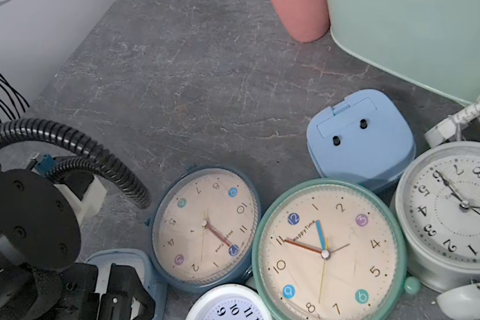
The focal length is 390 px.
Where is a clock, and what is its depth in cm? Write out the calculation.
Pixel: (209, 207)
Edges: (191, 292), (216, 166)
Apparent span = sqrt((216 - 191)**2 + (292 - 166)**2) = 128 px
Physical span ~ 12.5 cm
Distance = focal length * physical span / apparent span = 390 * 12.5 / 128 = 38.1 cm
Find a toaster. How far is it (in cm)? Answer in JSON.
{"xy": [460, 2], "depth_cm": 29.3}
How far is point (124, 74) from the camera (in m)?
0.576
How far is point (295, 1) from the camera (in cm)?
42.5
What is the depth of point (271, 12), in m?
0.533
